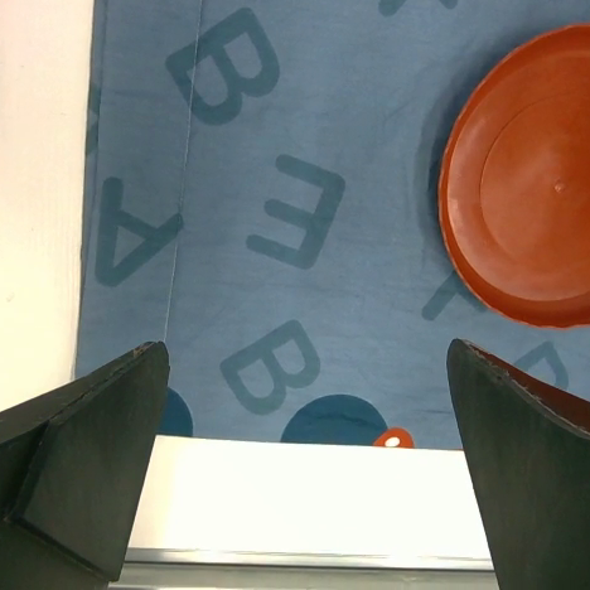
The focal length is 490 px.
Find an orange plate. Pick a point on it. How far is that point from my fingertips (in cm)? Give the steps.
Where the fingertips would meet: at (305, 351), depth ≈ 14.9 cm
Orange plate: at (569, 180), depth ≈ 30.1 cm
Forward = object depth − fingertip depth = 30.1 − 14.9 = 15.2 cm
Right of the fingertips ≈ 16.3 cm
Down from the fingertips ≈ -8.5 cm
Distance = √(forward² + right² + down²) = √(15.2² + 16.3² + (-8.5)²) = 23.9 cm
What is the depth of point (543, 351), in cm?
32.6
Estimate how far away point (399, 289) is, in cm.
30.3
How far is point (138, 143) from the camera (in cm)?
26.6
